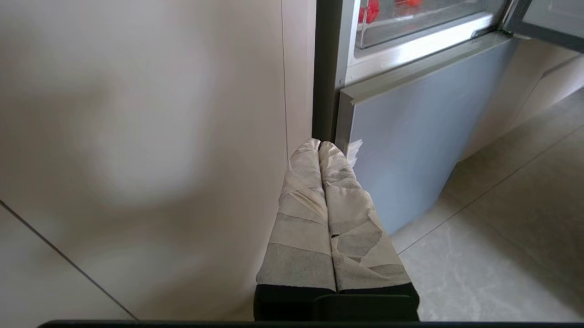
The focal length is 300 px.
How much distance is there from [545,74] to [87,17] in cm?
168.6

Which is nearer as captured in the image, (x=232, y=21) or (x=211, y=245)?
(x=232, y=21)

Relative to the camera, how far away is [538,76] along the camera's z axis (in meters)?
1.271

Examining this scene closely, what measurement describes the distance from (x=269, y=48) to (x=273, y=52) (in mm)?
12

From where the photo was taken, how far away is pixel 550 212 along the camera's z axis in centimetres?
128.1

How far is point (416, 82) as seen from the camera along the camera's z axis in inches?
24.19

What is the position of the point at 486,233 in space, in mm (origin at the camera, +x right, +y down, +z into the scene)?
(802, 266, 1214)

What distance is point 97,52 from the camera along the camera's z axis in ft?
1.119

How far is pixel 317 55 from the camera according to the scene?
559 millimetres

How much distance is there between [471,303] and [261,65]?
42.49 inches

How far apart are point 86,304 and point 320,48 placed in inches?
25.73

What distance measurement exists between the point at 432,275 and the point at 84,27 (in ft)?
3.975

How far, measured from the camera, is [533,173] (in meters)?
1.426

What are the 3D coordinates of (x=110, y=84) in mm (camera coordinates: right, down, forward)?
(-225, -105, 368)

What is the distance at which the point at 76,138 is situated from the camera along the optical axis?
15.04 inches

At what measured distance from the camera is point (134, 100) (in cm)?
39.6

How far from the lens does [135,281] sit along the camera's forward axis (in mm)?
609

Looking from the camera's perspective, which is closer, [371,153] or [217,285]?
[371,153]

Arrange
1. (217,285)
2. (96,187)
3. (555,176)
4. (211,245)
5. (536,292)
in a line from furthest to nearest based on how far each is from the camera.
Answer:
(555,176) > (536,292) > (217,285) > (211,245) > (96,187)

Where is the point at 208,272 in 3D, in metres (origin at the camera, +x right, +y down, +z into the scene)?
(-0.208, 0.260, 0.751)

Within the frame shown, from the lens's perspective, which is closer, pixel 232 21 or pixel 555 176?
pixel 232 21

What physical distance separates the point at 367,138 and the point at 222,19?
37.6 cm

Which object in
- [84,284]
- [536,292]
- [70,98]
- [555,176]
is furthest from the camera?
[555,176]
